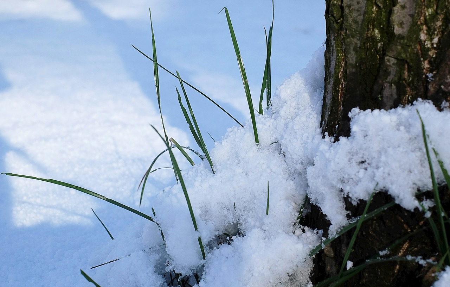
[request] how far the surface at (403,124) from the blade of grass at pixel (158,78)
Reply in plain English.
[reply] Around 7.1 in.
[request] The surface at (395,168) from the surface at (381,121), distance? Reply in plain English.
[reply] That's roughly 1.2 in.
[request] Need the camera-distance difference: the blade of grass at pixel (158,78) minus the surface at (369,156). Reply in plain English.
[reply] 3.1 in, approximately.
[request] Estimate the distance from the camera to the surface at (395,168). Reply in plain English.
[reply] The depth is 10.1 in.
[request] the depth at the surface at (381,121)? Reply in plain English.
[reply] The depth is 10.6 in.
